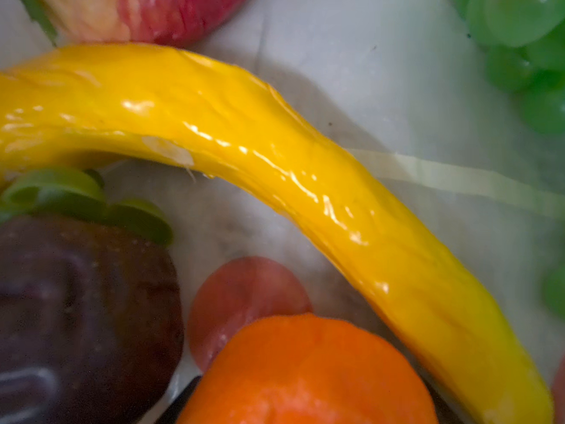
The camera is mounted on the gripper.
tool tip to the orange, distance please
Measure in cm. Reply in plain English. 4.2 centimeters from the fingertips.
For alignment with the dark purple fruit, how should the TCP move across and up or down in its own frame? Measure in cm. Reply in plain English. Translate 4.9 centimeters left and 5.1 centimeters up.
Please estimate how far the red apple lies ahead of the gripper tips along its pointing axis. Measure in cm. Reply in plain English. That'd be 3.1 centimeters.
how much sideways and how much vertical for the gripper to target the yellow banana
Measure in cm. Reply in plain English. Go 1.3 centimeters left and 6.9 centimeters up.
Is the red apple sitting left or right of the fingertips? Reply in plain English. I'm going with left.
